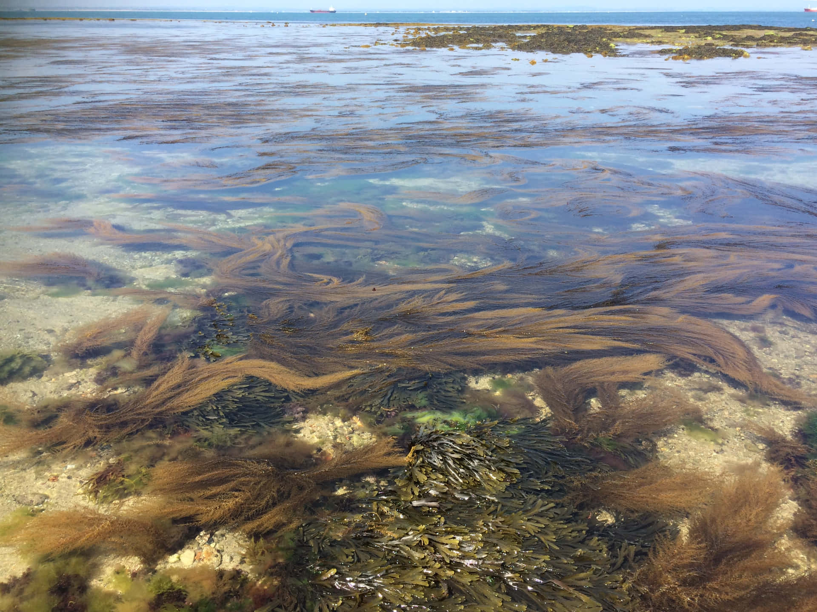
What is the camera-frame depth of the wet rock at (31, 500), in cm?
257.8
